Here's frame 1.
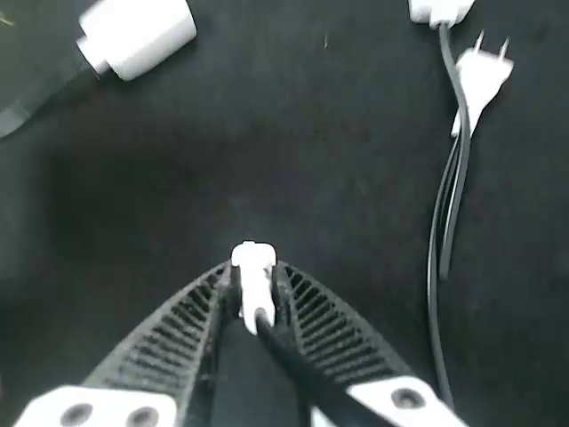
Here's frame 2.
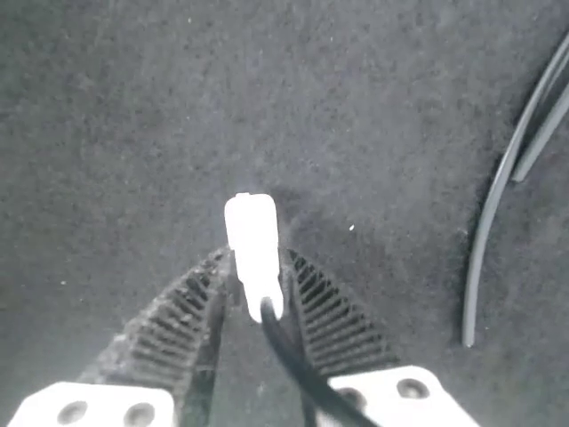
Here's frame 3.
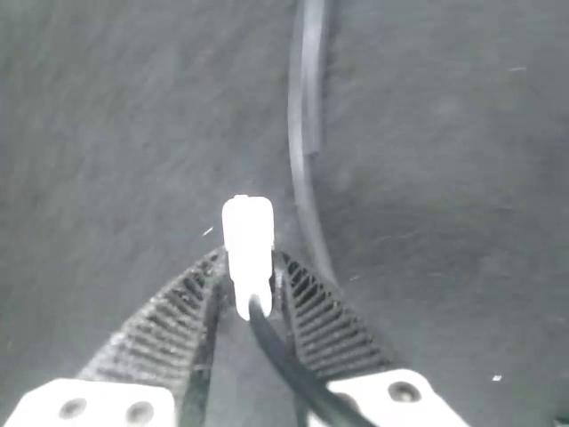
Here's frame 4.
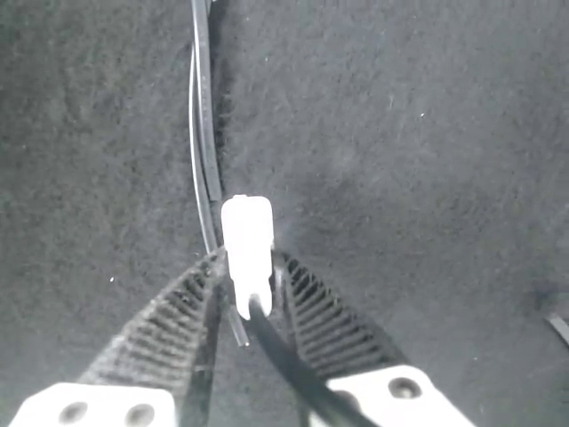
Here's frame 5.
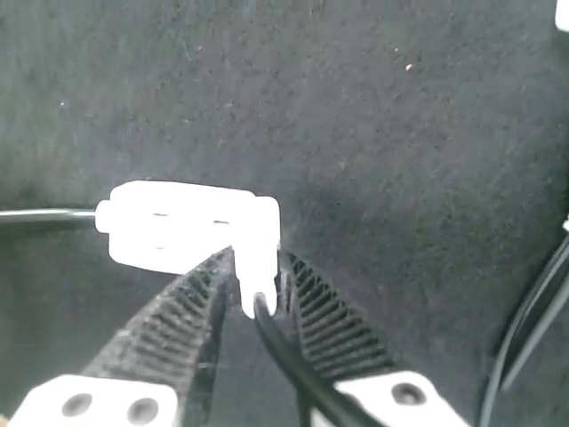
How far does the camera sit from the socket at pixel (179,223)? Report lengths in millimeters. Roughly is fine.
139 mm

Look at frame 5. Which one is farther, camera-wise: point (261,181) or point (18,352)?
point (18,352)

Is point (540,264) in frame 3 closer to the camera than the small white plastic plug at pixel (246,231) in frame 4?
no

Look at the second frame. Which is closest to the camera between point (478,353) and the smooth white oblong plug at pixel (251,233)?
the smooth white oblong plug at pixel (251,233)

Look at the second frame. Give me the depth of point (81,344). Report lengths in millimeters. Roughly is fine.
145 mm

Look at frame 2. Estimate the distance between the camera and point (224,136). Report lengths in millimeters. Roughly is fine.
120 mm

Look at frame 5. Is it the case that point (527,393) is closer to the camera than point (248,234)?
no

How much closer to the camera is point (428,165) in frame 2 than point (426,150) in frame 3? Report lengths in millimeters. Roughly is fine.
33 mm

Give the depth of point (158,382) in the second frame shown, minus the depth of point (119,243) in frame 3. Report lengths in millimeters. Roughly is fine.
-85 mm

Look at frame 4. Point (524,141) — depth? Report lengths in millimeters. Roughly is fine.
153 mm

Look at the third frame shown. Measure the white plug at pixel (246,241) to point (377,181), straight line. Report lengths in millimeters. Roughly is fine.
65 mm

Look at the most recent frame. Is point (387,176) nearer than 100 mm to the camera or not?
no

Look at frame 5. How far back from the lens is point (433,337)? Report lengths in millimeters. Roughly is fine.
159 mm

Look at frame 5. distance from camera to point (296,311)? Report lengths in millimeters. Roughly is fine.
100 mm

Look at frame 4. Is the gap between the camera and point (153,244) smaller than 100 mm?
no

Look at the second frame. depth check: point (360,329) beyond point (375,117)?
no

